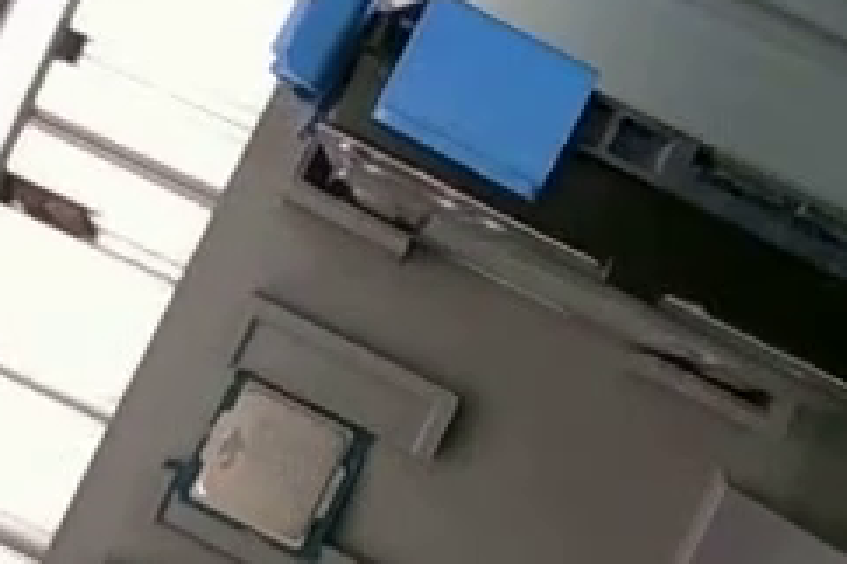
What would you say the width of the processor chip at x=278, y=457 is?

roughly 0.037 m

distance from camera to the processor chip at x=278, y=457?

roughly 0.340 m

